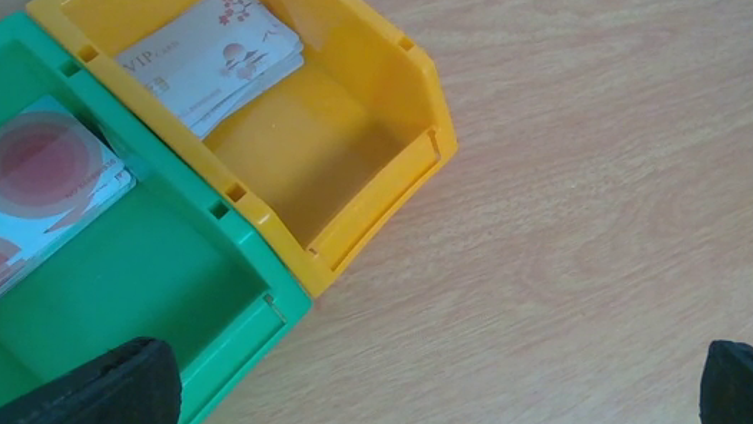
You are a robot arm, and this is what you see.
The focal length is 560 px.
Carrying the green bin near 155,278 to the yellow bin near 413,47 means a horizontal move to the right in the frame.
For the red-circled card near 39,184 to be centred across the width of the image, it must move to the right.
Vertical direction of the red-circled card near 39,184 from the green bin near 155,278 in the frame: up
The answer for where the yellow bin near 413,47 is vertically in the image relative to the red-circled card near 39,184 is up.
